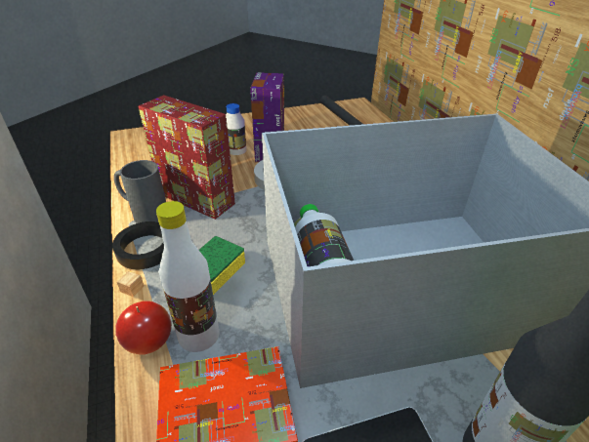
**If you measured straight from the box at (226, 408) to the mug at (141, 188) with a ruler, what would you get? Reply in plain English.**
Going straight from the box at (226, 408) to the mug at (141, 188) covers 0.428 metres.

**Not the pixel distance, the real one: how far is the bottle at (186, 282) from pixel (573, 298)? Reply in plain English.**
The real-world distance between the bottle at (186, 282) and pixel (573, 298) is approximately 0.501 metres.

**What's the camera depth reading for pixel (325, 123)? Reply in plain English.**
The camera sees pixel (325, 123) at a depth of 1.166 metres.

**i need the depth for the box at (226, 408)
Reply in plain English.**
The box at (226, 408) sits 0.494 metres from the camera.

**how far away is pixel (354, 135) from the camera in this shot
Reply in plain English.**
Pixel (354, 135) sits 0.664 metres from the camera.

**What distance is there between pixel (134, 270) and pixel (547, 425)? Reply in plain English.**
A string stretched from pixel (134, 270) to pixel (547, 425) would measure 0.617 metres.

